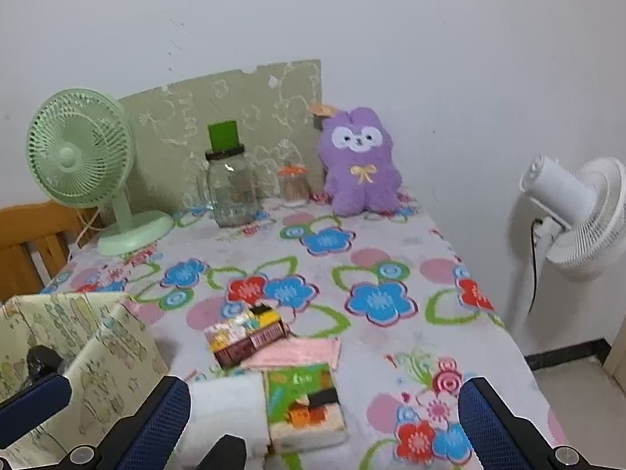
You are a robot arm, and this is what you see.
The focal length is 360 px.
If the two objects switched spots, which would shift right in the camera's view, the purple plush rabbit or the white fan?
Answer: The purple plush rabbit.
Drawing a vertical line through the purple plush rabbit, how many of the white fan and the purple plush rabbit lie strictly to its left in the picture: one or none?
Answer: None.
